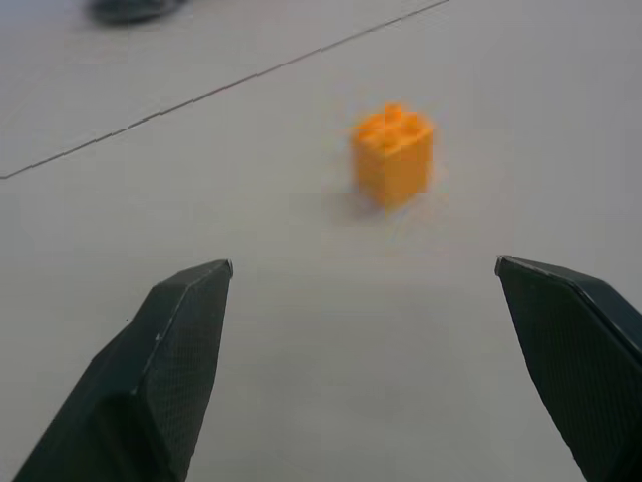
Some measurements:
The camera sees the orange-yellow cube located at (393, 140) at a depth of 19 cm.
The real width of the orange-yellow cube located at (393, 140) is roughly 4 cm.
